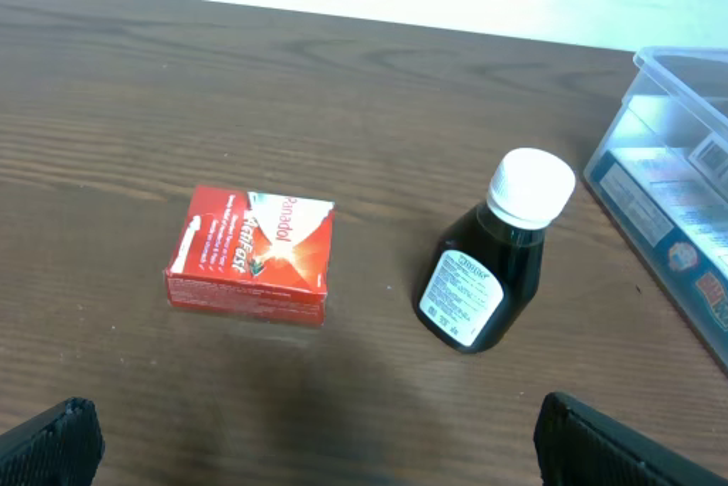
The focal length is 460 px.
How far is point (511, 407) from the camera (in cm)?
23.7
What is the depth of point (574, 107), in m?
0.451
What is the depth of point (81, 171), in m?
0.327
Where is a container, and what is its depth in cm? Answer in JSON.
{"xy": [670, 172], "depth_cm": 29.7}
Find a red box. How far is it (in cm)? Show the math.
Position in the image: (249, 267)
Edge pixels: (180, 244), (326, 263)
Apparent size = √((326 - 180)² + (263 - 244)²) = 147 px
Real size ≈ 7.9 cm
Distance from the camera = focal length × real size / apparent size = 460 × 7.9 / 147 = 24.7 cm
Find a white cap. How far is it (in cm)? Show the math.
Position in the image: (532, 185)
Edge pixels: (512, 225), (547, 154)
Apparent size = √((547 - 512)² + (225 - 154)²) = 79 px
Real size ≈ 3.3 cm
Distance from the camera = focal length × real size / apparent size = 460 × 3.3 / 79 = 19.2 cm
